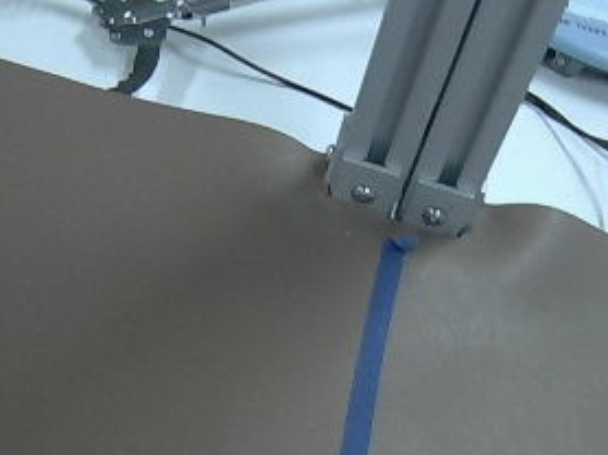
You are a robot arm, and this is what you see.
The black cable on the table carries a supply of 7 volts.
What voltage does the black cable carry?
The black cable carries 7 volts.

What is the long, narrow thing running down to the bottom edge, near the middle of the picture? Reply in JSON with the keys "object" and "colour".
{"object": "strip of tape", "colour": "blue"}

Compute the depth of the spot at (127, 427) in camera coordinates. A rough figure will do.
35 cm

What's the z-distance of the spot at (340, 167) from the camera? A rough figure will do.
44 cm

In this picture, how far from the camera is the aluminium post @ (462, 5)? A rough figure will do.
38 cm

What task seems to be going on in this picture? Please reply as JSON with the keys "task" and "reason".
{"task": "unclear", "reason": "nothing is being gripped or moved in view"}

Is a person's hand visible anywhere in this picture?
No, there is no person's hand in view.

